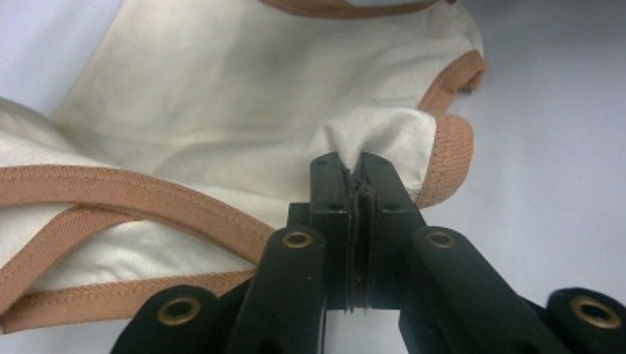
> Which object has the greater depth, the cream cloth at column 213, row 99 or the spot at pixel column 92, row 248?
the cream cloth at column 213, row 99
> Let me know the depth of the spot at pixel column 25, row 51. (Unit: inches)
about 10.3 inches
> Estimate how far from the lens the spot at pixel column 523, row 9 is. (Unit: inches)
about 7.7 inches
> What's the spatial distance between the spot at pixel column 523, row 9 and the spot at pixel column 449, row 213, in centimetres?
about 13.3 centimetres
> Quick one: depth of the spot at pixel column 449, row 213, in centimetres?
about 15.2 centimetres
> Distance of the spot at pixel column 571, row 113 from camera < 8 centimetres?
no
